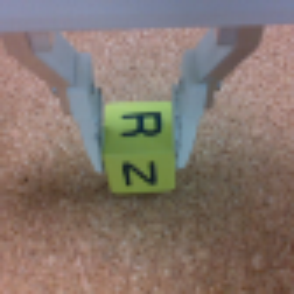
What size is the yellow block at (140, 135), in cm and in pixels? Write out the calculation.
Real size ~ 4.6 cm
Opposite edges: (140, 103), (140, 190)
Size in pixels = 190 - 103 = 87 px
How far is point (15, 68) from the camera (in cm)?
27.4
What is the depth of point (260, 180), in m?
0.202
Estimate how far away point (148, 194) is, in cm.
19.9
